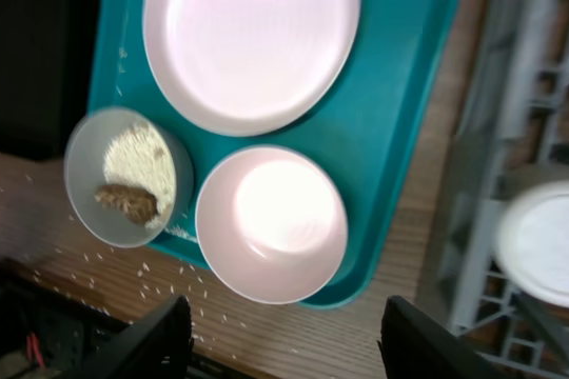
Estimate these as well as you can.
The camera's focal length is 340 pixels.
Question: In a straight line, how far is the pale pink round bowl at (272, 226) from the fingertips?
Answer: approx 20.1 centimetres

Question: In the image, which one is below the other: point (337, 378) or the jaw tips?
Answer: point (337, 378)

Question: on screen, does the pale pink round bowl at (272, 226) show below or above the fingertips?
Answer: above

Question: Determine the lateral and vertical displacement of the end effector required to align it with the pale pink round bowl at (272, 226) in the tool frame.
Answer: 1.2 centimetres to the left, 8.2 centimetres down

